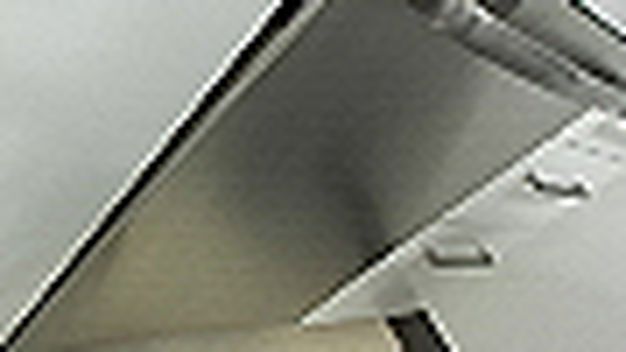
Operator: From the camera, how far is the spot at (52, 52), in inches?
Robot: about 17.0 inches
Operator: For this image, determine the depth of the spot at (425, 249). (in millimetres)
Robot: about 1246 millimetres
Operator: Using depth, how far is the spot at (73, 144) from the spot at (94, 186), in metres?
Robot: about 0.082 metres
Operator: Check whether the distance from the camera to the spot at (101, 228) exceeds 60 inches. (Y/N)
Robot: N
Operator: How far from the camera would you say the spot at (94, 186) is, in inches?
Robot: about 23.4 inches
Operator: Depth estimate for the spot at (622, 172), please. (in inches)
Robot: about 54.4 inches
